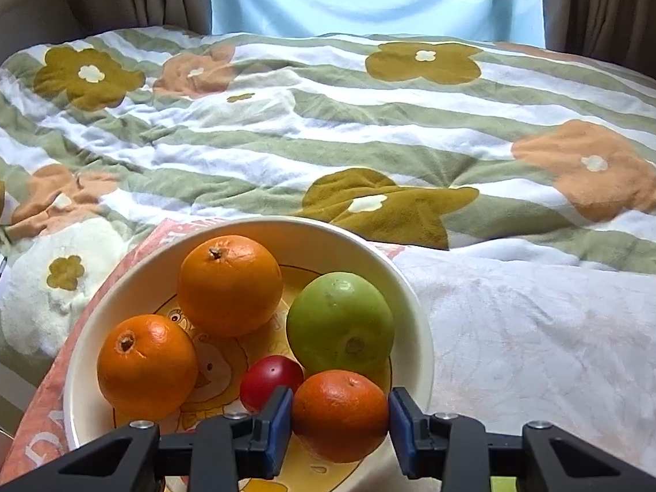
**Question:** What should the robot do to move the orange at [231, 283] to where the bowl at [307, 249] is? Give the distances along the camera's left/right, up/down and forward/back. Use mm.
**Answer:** 37 millimetres right, 22 millimetres up, 47 millimetres forward

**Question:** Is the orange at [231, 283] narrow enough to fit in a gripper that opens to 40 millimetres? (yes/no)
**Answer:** No

